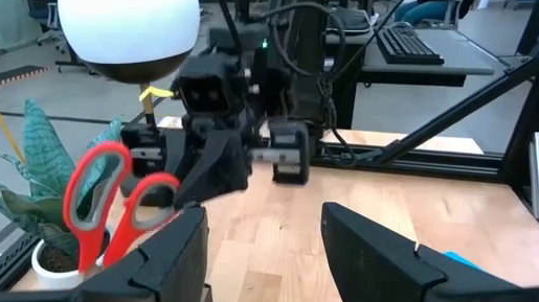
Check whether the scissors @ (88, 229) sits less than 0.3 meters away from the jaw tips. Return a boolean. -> True
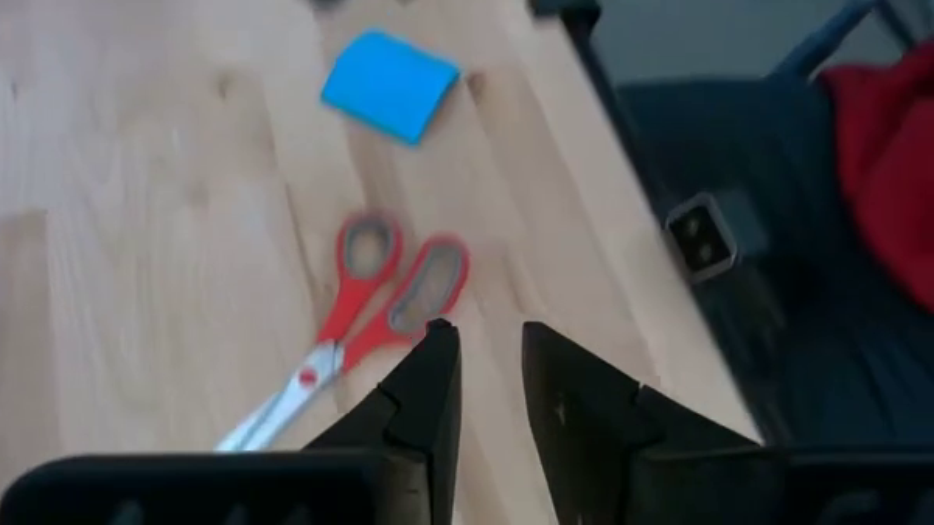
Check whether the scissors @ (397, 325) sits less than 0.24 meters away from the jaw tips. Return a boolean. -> True
